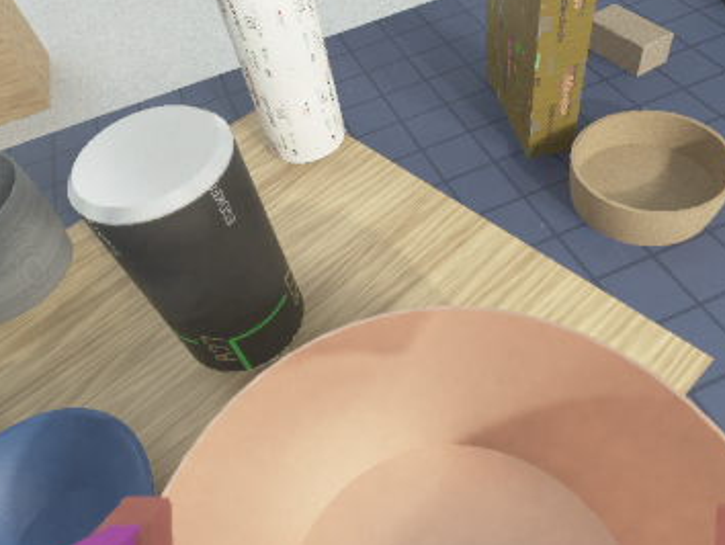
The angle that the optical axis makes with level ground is 51 degrees.
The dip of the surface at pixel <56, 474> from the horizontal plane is 43 degrees.
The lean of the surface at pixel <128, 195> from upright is 89 degrees.
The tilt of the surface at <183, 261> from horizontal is 90 degrees.
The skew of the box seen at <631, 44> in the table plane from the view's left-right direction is 62 degrees.
